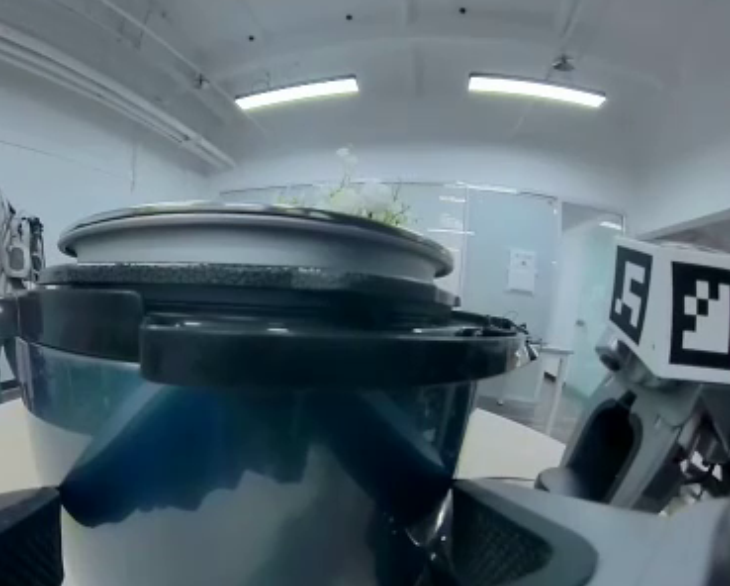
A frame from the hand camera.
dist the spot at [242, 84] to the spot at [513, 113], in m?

3.43

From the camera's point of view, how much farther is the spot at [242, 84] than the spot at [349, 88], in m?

0.76

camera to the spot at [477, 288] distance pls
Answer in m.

3.71

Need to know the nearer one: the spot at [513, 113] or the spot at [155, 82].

spot at [155, 82]

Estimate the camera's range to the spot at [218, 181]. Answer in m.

4.16

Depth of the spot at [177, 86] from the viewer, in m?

3.09

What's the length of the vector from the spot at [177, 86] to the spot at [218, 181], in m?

1.49

